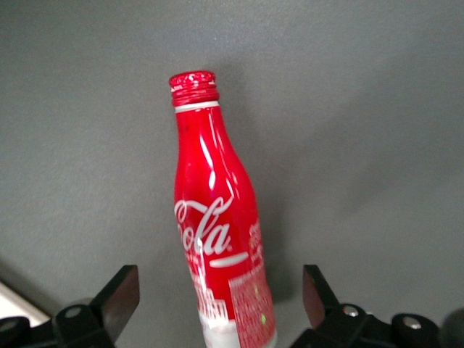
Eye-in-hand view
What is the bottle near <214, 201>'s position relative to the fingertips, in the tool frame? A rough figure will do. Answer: In the end effector's own frame, reaching the bottle near <214, 201> takes a move of 0 centimetres left, 4 centimetres up and 1 centimetre back.
